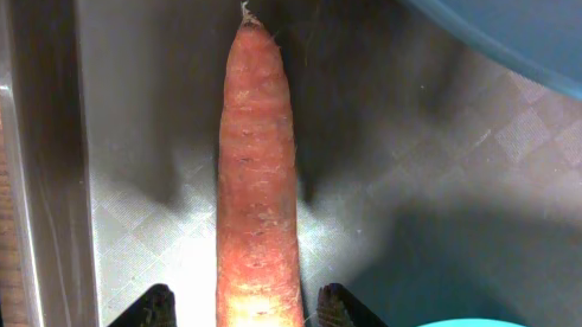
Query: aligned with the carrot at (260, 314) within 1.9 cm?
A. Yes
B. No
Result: A.
